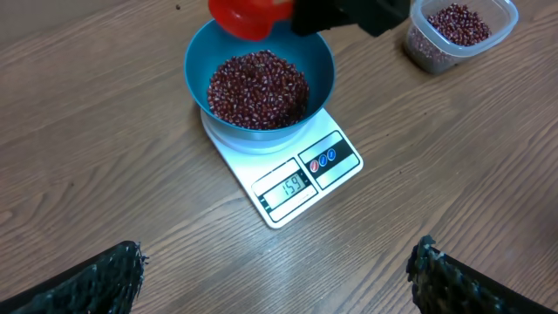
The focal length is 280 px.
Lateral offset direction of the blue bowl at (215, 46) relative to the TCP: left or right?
Left.
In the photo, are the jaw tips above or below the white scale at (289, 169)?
Below.
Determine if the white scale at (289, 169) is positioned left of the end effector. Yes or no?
No.
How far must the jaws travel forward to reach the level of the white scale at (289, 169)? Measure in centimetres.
24.3 cm.
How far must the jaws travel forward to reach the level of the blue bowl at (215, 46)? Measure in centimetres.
30.1 cm.
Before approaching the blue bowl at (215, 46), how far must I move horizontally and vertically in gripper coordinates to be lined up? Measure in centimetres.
Left by 7.9 cm / up by 4.2 cm.
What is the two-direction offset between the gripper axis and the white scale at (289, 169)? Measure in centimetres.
Right by 1.3 cm / down by 9.7 cm.
